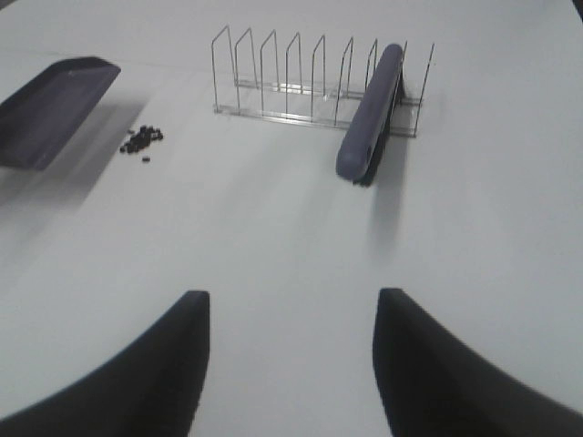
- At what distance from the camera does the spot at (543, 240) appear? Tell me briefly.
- Seen from the camera, the spot at (543, 240) lies at a depth of 49.4cm.
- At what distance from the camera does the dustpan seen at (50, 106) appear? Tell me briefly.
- Seen from the camera, the dustpan seen at (50, 106) lies at a depth of 60.8cm.
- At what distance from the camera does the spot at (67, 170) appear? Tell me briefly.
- Seen from the camera, the spot at (67, 170) lies at a depth of 58.6cm.
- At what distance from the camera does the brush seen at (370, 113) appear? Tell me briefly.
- Seen from the camera, the brush seen at (370, 113) lies at a depth of 45.8cm.
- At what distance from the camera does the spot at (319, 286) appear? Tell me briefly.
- Seen from the camera, the spot at (319, 286) lies at a depth of 45.6cm.
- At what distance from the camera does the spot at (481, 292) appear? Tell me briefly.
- Seen from the camera, the spot at (481, 292) lies at a depth of 44.9cm.
